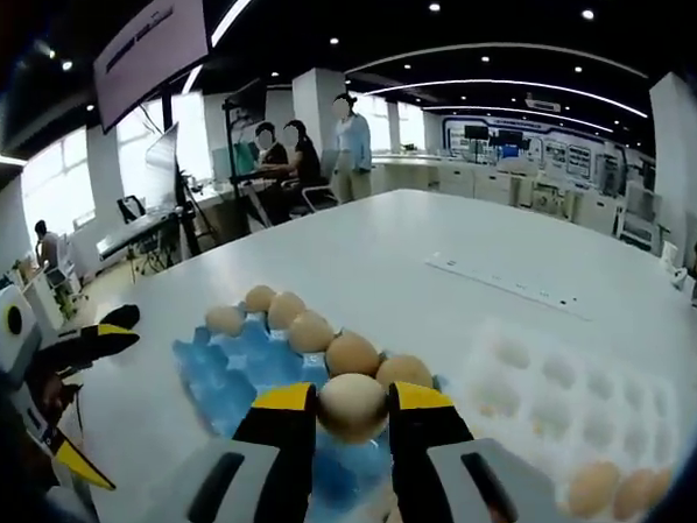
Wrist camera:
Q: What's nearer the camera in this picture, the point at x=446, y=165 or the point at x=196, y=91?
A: point at x=446, y=165
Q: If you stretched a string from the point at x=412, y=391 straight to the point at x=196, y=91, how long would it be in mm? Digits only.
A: 5167
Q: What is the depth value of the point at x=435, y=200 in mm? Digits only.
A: 853
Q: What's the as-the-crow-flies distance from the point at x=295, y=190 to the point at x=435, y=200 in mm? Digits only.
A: 1679
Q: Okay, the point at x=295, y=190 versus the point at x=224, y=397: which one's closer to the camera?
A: point at x=224, y=397
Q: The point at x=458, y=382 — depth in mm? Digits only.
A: 158
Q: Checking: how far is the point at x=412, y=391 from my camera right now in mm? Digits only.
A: 94
